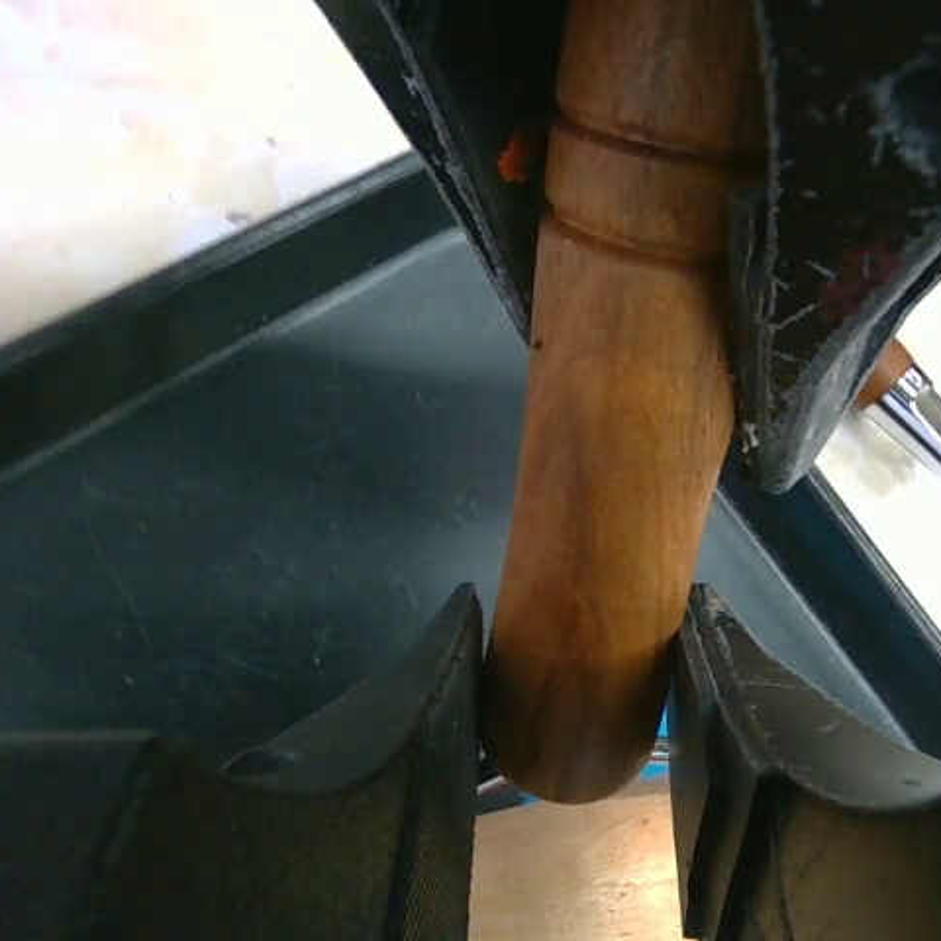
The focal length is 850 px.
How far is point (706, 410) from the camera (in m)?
0.100
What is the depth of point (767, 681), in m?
0.096
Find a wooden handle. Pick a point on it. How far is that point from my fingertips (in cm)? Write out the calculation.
Where the fingertips would meet: pixel (590, 580), depth: about 14.9 cm
Wooden handle: pixel (653, 138), depth: about 8.3 cm
Ahead = object depth - fingertip depth = 8.3 - 14.9 = -6.6 cm
Right of the fingertips: about 0.6 cm
Down from the fingertips: about -5.2 cm
Distance = sqrt(ahead^2 + right^2 + down^2) = sqrt((-6.6)^2 + 0.6^2 + (-5.2)^2) = 8.4 cm
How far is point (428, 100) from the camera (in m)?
0.082
